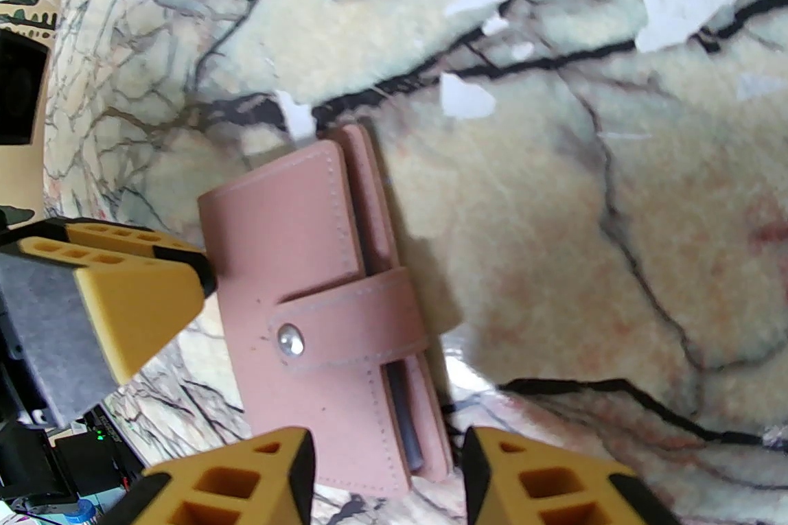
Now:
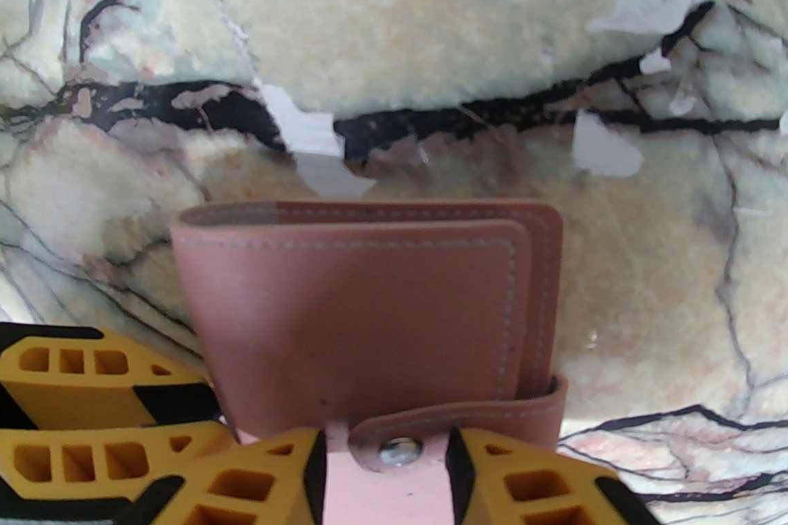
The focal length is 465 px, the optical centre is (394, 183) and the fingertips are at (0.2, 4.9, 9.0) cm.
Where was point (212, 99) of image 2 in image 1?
[256, 104]
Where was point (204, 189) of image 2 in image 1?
[248, 164]
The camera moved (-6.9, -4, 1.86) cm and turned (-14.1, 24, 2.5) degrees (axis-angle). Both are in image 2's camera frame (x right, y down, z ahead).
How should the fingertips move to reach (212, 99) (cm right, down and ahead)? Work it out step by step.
Same point in image 1: (256, 104)
Lens distortion: small
With the camera's turn undone = (256, 104) rotated by (14.1, -24, -2.5) degrees = (-41, -51)
Parallax in x = -41 - 212 = -253 px
Pixels from centre = -41 - 394 = -435 px
Depth = (focal length * move right - pixels from centre * move ahead) / parallax = (465 * (-6.9) - (-435) * 1.86) / (-253) = (-3208.5 - (-809.1)) / (-253) = -2399.4 / (-253) = 9.5 cm
Right of the camera: about -4.0 cm
Down from the camera: about -1.9 cm
From the fingertips = (right, down, depth) - fingertips = (-4.0, -1.9, 9.5) - (0.2, 4.9, 9.0) = (-4.2, -6.8, 0.5) cm
Would the fingertips close on that exact spot? no
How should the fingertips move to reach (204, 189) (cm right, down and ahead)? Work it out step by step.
Same point in image 1: (248, 164)
Lens distortion: small
With the camera's turn undone = (248, 164) rotated by (14.1, -24, -2.5) degrees = (-37, 35)
Parallax in x = -37 - 204 = -241 px
Pixels from centre = -37 - 394 = -431 px
Depth = (focal length * move right - pixels from centre * move ahead) / parallax = (465 * (-6.9) - (-431) * 1.86) / (-241) = (-3208.5 - (-801.66)) / (-241) = -2406.84 / (-241) = 10.0 cm
Right of the camera: about -4.4 cm
Down from the camera: about 0.1 cm
From the fingertips = (right, down, depth) - fingertips = (-4.4, 0.1, 10.0) - (0.2, 4.9, 9.0) = (-4.6, -4.8, 1.0) cm
Would the fingertips close on that exact spot? no
